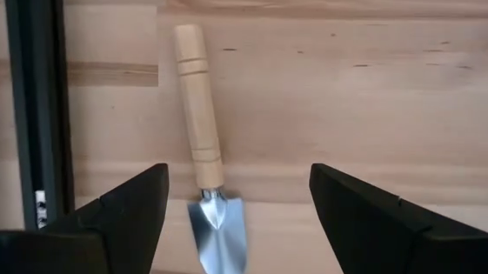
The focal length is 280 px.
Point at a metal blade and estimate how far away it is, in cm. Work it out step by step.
Pixel: (217, 237)
Opposite edges: (194, 239), (246, 235)
Size in the image = sqrt((246 - 194)**2 + (239 - 235)**2) = 52 px
True size ~ 3.3 cm
Distance = focal length * true size / size in the image = 280 * 3.3 / 52 = 17.8 cm
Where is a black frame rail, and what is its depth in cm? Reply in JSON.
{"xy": [34, 101], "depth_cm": 15.2}
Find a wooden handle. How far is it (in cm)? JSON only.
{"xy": [196, 101], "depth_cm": 15.7}
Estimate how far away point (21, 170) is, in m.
0.156
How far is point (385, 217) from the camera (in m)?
0.065
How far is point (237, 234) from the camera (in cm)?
17.8
